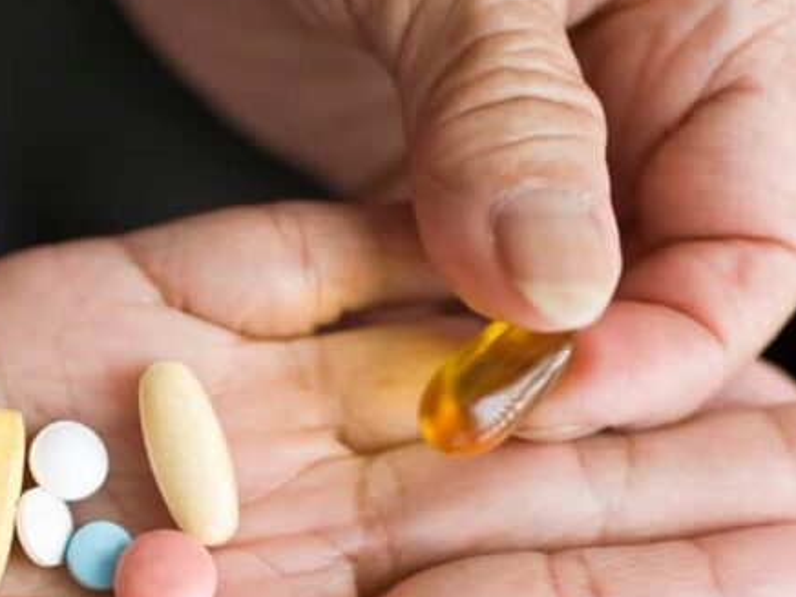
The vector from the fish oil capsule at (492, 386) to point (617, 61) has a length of 60 mm.
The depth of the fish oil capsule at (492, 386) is 290 mm.
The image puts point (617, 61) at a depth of 327 mm.
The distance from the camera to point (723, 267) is 310 mm.
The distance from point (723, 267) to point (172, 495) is 71 mm.
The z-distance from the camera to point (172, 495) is 293 mm.
